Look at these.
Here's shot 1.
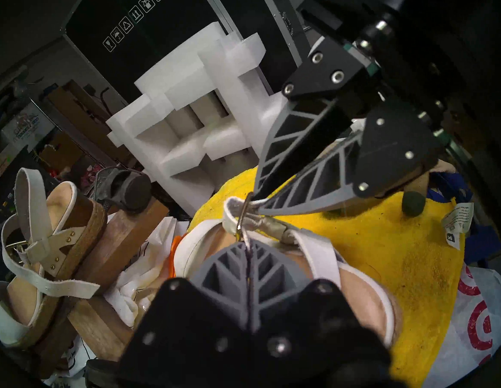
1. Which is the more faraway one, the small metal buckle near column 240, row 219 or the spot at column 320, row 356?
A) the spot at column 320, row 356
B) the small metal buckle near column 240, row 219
B) the small metal buckle near column 240, row 219
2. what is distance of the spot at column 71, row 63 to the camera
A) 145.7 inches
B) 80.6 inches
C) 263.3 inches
B) 80.6 inches
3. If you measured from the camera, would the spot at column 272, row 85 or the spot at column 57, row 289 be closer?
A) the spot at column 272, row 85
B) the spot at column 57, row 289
B) the spot at column 57, row 289
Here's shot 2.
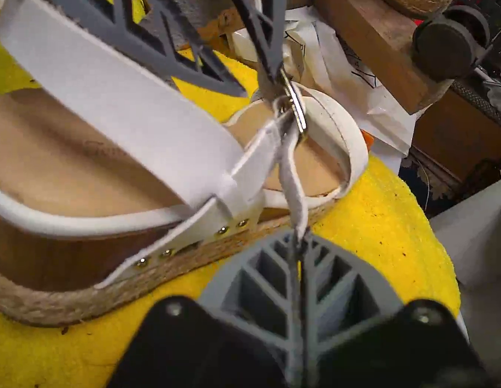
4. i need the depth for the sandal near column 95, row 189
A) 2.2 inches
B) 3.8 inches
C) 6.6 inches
B) 3.8 inches
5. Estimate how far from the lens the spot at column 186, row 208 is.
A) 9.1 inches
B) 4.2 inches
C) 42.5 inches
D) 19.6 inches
B) 4.2 inches
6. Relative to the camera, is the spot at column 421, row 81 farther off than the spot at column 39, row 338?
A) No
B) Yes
B) Yes
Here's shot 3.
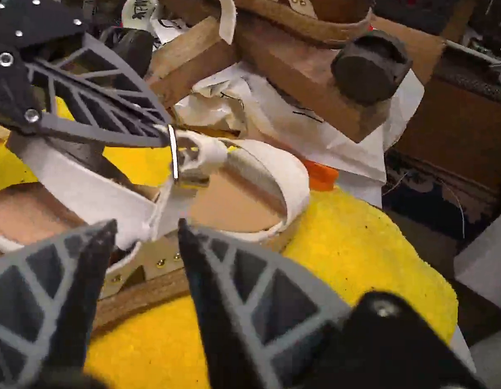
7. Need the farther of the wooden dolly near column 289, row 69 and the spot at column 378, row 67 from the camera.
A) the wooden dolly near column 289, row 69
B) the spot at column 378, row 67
A) the wooden dolly near column 289, row 69
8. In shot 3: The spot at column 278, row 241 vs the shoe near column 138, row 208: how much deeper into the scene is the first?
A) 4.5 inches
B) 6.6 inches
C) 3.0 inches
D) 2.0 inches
A) 4.5 inches
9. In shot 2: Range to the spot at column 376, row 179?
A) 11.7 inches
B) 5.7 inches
A) 11.7 inches
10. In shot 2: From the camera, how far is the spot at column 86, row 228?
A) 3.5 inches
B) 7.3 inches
A) 3.5 inches
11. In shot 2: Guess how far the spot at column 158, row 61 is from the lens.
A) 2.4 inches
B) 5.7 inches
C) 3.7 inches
C) 3.7 inches
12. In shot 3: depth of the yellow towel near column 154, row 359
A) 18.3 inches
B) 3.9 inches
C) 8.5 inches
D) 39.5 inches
C) 8.5 inches
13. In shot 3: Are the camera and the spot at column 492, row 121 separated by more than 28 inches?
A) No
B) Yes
B) Yes
